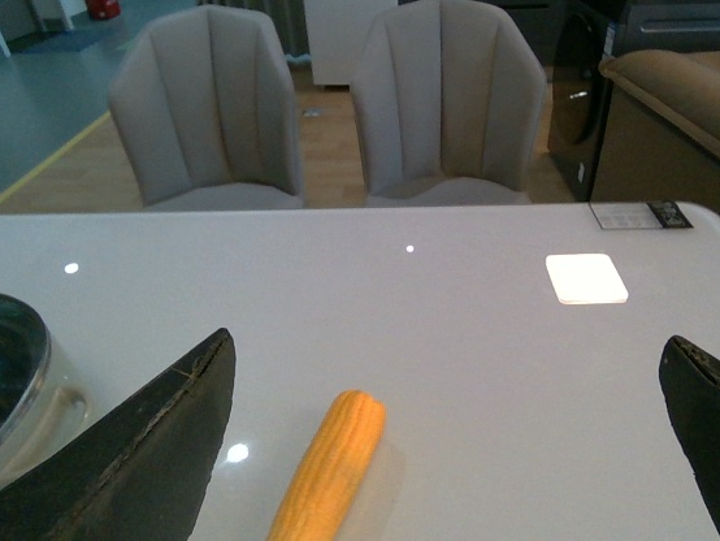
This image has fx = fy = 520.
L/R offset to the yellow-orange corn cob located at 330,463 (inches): left: 2.5
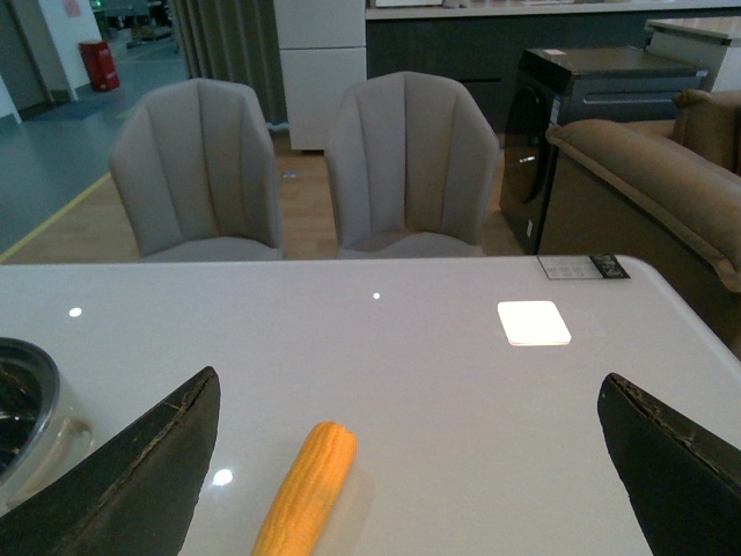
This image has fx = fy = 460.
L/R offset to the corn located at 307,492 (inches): left: 2.4
